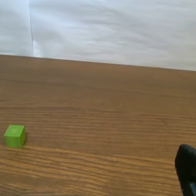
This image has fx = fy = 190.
Tell me the width of the green cube at (x=14, y=136) in the real world. Round it.
~3 cm.
Estimate depth: the green cube at (x=14, y=136). Round it.
~30 cm.
